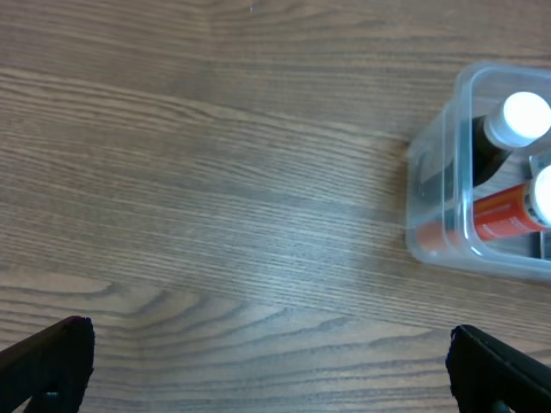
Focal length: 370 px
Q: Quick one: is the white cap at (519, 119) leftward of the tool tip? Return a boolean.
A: false
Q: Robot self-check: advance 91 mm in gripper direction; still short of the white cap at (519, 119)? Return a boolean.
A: true
